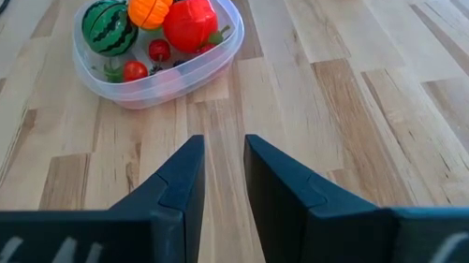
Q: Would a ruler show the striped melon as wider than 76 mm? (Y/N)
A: N
